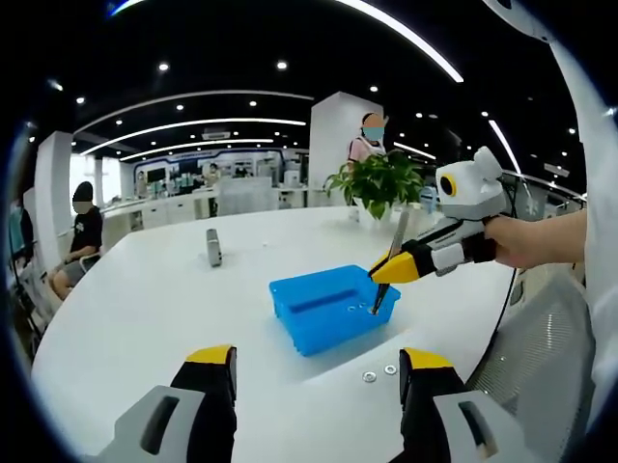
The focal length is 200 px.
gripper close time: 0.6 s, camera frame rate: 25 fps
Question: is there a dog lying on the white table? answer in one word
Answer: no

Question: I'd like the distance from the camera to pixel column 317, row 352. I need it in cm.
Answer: 23.8 cm

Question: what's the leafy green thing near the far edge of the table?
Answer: a potted plant

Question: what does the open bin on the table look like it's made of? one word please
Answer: plastic

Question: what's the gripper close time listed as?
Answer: 0.6 s

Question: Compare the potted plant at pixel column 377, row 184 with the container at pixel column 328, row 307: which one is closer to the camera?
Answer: the container

